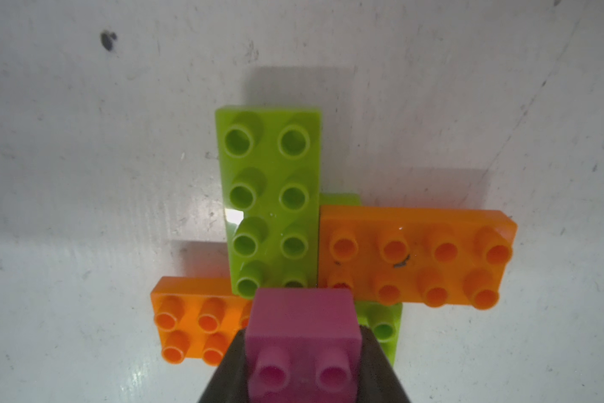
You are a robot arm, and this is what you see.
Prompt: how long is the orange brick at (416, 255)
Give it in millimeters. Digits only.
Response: 62

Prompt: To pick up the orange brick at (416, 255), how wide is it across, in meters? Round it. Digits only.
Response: 0.03

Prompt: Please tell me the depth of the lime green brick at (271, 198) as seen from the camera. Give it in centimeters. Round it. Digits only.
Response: 9

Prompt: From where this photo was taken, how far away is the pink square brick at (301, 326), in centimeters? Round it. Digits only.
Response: 8

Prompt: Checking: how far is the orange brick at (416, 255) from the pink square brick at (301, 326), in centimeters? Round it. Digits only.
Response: 5

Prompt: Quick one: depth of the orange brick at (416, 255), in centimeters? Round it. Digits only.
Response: 10

